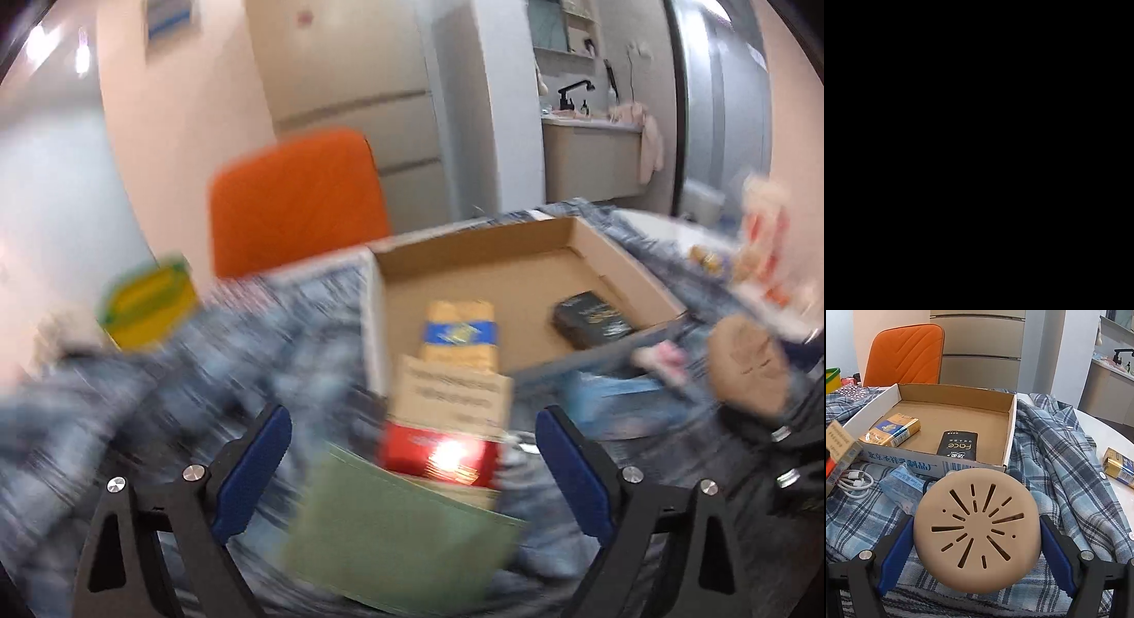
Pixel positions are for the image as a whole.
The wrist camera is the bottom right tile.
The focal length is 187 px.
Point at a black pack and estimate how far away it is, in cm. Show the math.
Pixel: (958, 445)
Edge pixels: (940, 442), (976, 447)
Span in pixels = sqrt((976 - 940)**2 + (447 - 442)**2) = 36 px
Physical span ~ 4.6 cm
Depth = focal length * physical span / span in pixels = 187 * 4.6 / 36 = 23.9 cm
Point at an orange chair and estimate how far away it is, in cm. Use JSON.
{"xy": [907, 353], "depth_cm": 47.5}
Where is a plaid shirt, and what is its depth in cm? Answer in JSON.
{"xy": [1052, 457], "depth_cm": 23.3}
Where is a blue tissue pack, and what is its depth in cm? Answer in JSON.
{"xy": [903, 487], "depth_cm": 17.0}
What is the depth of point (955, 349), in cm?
89.7
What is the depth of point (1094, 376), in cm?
102.3
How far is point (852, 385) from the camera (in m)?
0.403
